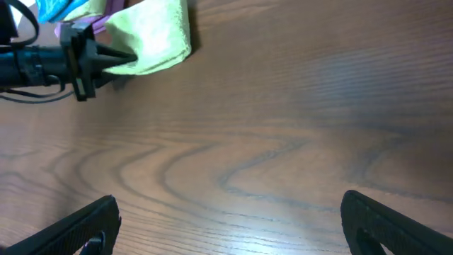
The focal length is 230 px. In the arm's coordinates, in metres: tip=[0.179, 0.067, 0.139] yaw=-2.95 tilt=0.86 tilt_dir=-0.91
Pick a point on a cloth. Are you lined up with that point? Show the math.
Cloth: pixel (157, 35)
Spot straight below the gripper: (298, 205)
Error right in the image: about -0.182 m
Error up in the image: about 0.247 m
Image right, in the arm's axes = (cos(yaw), sin(yaw)) = (cos(-2.95), sin(-2.95)) = (-0.982, -0.190)
Image up, in the arm's axes = (-sin(yaw), cos(yaw)) = (0.190, -0.982)
Move = error right * image right + error up * image up = -0.182 * (-0.982, -0.190) + 0.247 * (0.190, -0.982) = (0.226, -0.208) m
New position = tip + move = (0.179, 0.067) + (0.226, -0.208) = (0.405, -0.141) m
Distance to move = sqrt(0.226^2 + (-0.208)^2) = 0.307 m
Lined up (within 0.02 m)? 0.307 >= 0.02, so no
